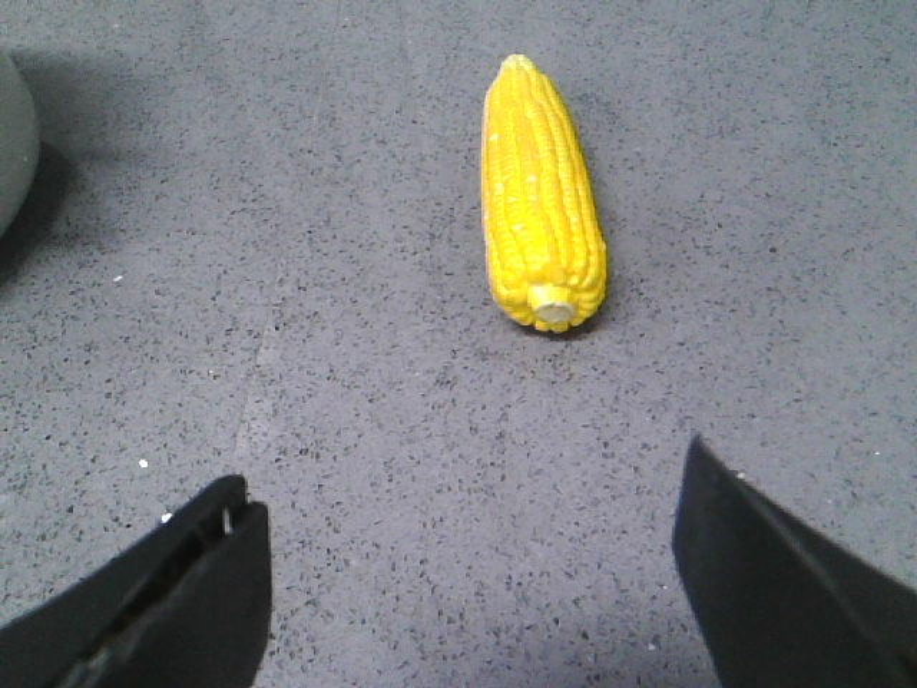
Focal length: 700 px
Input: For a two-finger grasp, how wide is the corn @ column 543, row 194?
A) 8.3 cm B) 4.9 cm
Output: B
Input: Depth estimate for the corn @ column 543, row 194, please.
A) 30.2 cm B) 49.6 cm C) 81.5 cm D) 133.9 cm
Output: A
